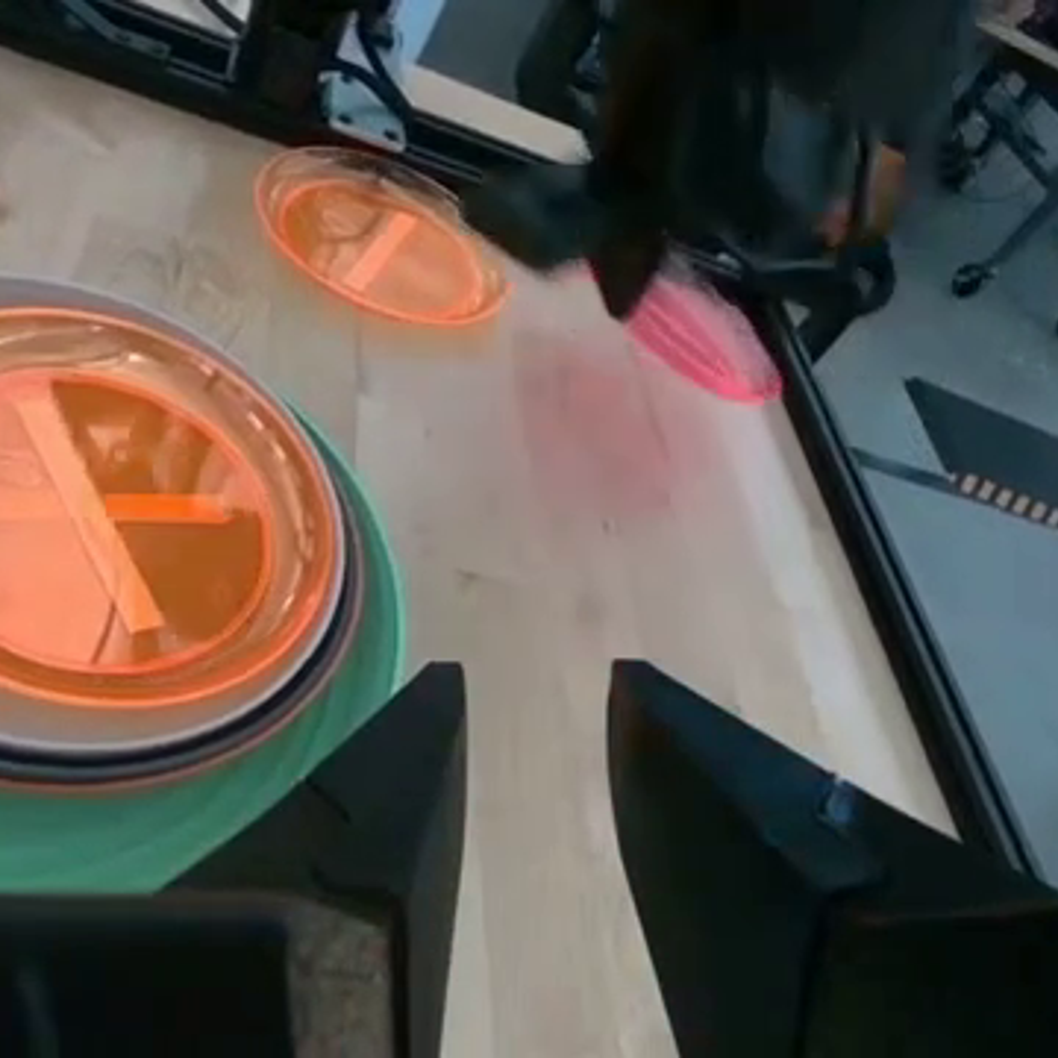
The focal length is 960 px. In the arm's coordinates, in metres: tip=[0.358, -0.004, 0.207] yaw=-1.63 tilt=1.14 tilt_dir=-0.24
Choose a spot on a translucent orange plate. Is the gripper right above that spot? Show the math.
Translucent orange plate: at (83, 527)
Going straight down, the gripper lands: below the picture
Offset right in the picture ≈ -0.069 m
Offset up in the picture ≈ 0.149 m
Picture right, in the arm's axes = (cos(yaw), sin(yaw)) = (cos(-1.63), sin(-1.63)) = (-0.059, -0.998)
Picture up, in the arm's axes = (-sin(yaw), cos(yaw)) = (0.998, -0.059)
Move = offset right * picture right + offset up * picture up = -0.069 * (-0.059, -0.998) + 0.149 * (0.998, -0.059) = (0.153, 0.060) m
Target = tip + move = (0.358, -0.004) + (0.153, 0.060) = (0.511, 0.056) m
Distance to move = sqrt(0.153^2 + 0.060^2) = 0.164 m
Lined up (within 0.02 m)? 0.164 >= 0.02, so no
